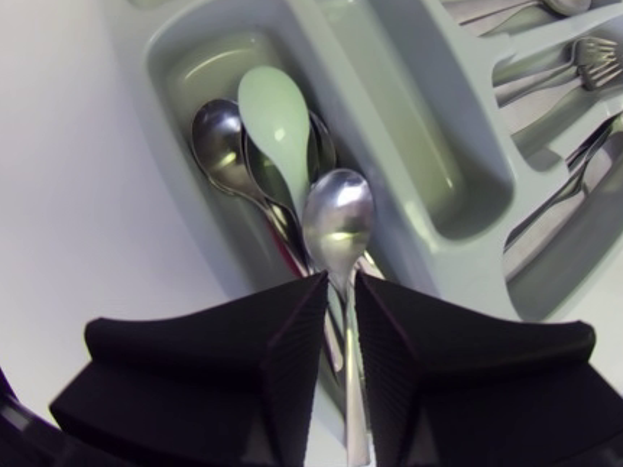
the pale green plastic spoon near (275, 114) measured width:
2 centimetres
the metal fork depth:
20 centimetres
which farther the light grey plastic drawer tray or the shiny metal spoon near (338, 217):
the light grey plastic drawer tray
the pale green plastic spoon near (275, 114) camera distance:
11 centimetres
